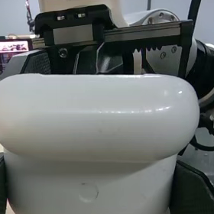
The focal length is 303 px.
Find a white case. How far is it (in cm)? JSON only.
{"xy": [90, 150], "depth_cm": 7.7}
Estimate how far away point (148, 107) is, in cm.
7.3
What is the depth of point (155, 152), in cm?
7.5
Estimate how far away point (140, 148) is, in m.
0.07
